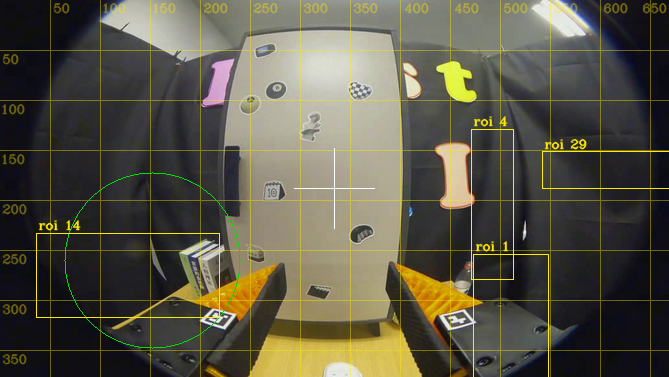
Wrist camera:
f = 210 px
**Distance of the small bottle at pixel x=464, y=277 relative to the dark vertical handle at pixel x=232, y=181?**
roughly 73.1cm

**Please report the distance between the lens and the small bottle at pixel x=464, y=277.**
roughly 54.7cm

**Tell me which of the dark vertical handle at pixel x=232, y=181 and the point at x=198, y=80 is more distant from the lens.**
the point at x=198, y=80

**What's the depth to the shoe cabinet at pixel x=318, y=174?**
roughly 38.8cm

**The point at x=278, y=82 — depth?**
roughly 37.9cm

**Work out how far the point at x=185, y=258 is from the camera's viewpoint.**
roughly 46.3cm

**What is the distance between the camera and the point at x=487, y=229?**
roughly 78.6cm

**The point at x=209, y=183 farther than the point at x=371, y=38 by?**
roughly 47.9cm

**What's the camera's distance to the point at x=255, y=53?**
roughly 37.6cm

